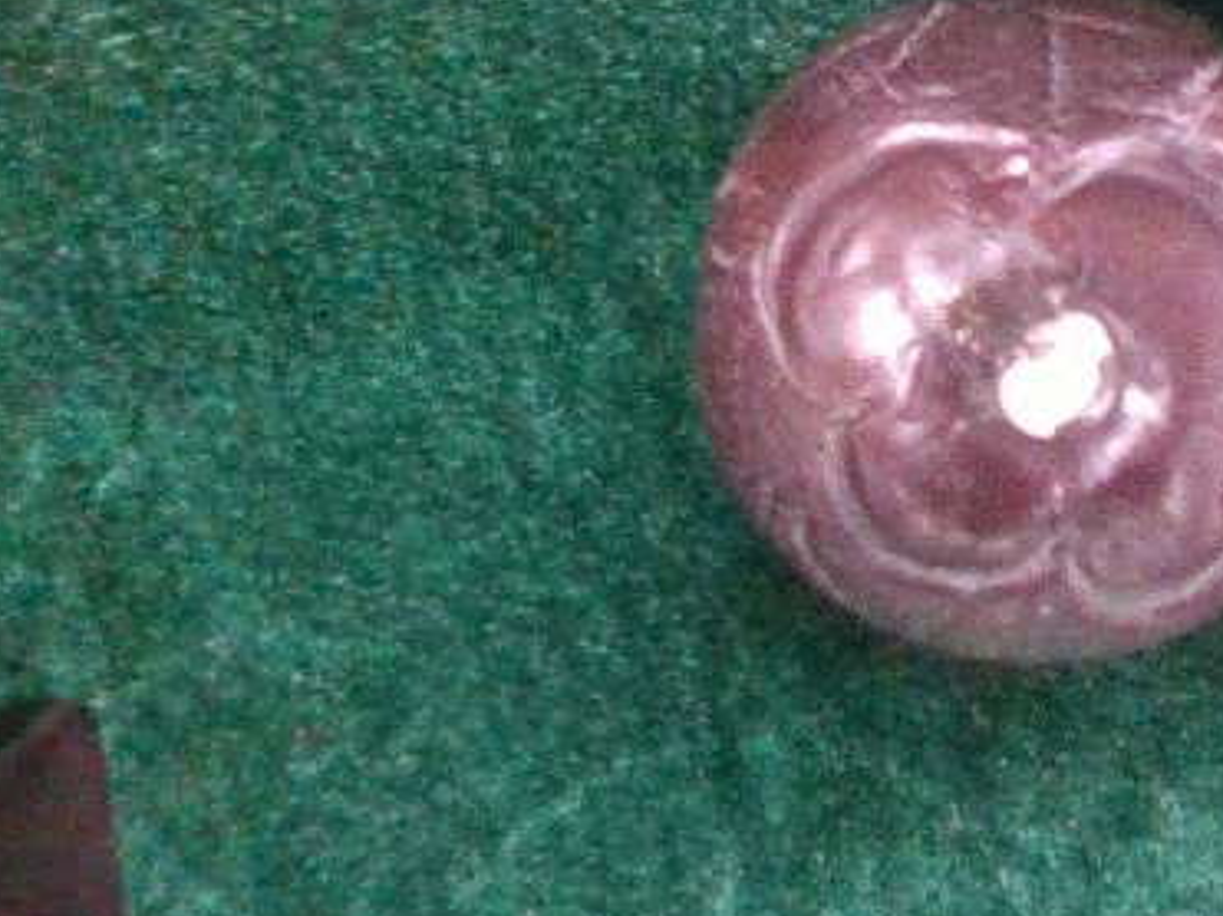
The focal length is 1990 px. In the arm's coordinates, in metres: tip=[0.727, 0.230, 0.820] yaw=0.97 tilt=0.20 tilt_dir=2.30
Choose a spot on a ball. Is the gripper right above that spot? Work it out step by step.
Ball: at (1040, 327)
Spot straight below the gripper: (851, 601)
Gap right in the image ~ 0.015 m
Gap up in the image ~ 0.025 m
Image right, in the arm's axes = (cos(yaw), sin(yaw)) = (cos(0.97), sin(0.97)) = (0.565, 0.825)
Image up, in the arm's axes = (-sin(yaw), cos(yaw)) = (-0.825, 0.565)
Move = gap right * image right + gap up * image up = 0.015 * (0.565, 0.825) + 0.025 * (-0.825, 0.565) = (-0.012, 0.026) m
New position = tip + move = (0.727, 0.230) + (-0.012, 0.026) = (0.715, 0.256) m
Distance to move = sqrt((-0.012)**2 + 0.026**2) = 0.029 m
Lined up (within 0.02 m)? 0.029 >= 0.02, so no
